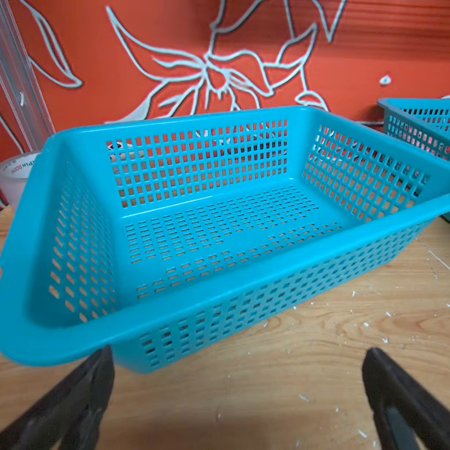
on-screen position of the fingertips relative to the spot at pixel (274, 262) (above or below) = below
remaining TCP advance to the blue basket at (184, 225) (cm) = 21.5
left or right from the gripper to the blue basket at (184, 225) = left
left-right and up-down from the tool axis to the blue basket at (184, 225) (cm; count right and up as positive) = -6.9, -6.3
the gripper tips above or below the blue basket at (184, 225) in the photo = below
